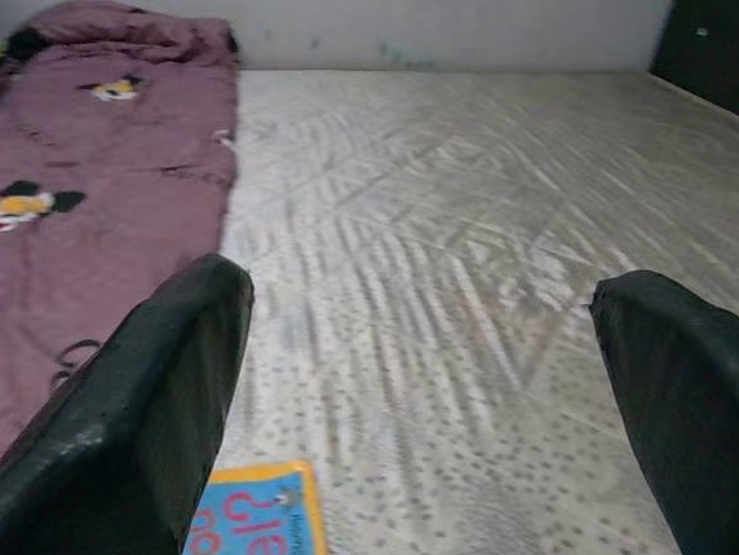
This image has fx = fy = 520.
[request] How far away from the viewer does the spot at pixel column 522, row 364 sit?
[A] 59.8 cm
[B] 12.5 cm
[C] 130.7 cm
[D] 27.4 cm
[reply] A
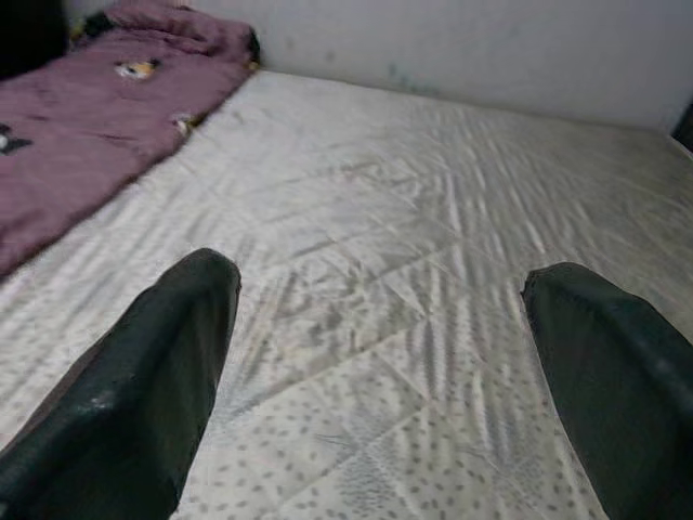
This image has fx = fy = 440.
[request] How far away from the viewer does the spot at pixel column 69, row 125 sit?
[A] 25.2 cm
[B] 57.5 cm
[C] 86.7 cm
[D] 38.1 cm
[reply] C
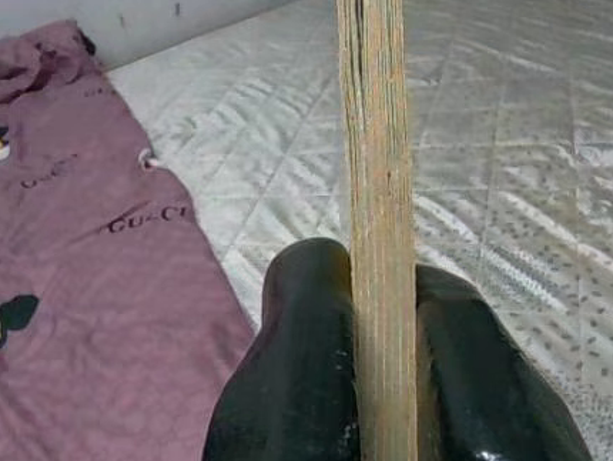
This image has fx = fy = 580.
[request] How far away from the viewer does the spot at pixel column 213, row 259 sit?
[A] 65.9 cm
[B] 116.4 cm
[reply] A
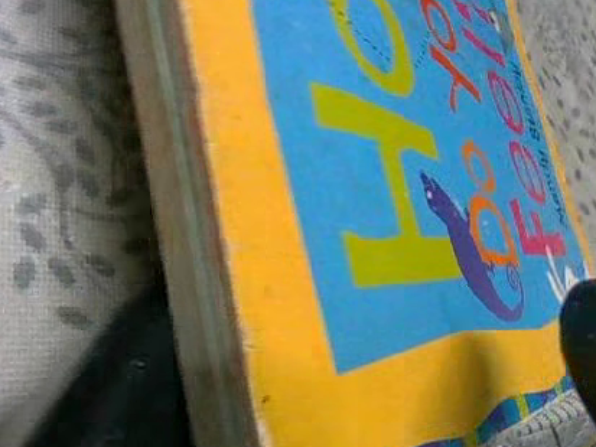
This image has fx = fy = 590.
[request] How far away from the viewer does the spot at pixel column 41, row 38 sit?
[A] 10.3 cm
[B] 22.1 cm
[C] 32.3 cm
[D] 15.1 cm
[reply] A
